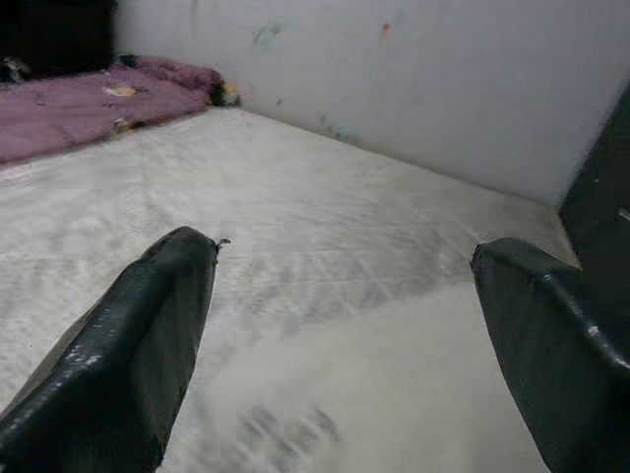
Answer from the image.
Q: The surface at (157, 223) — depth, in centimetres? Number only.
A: 76.9
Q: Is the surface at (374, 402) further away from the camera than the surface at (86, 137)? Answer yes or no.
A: No
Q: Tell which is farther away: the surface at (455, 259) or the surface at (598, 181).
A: surface at (598, 181)
